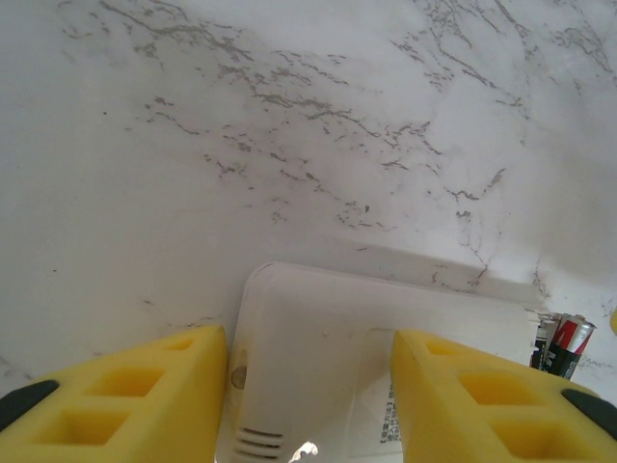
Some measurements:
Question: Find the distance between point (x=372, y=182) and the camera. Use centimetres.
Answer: 11.3 cm.

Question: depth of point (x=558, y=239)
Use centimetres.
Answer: The camera is 15.6 cm from point (x=558, y=239).

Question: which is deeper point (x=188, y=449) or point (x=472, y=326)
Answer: The farther one is point (x=472, y=326).

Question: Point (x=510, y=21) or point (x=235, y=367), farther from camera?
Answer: That's point (x=510, y=21).

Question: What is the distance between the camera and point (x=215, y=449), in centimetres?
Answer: Its depth is about 8.9 cm.

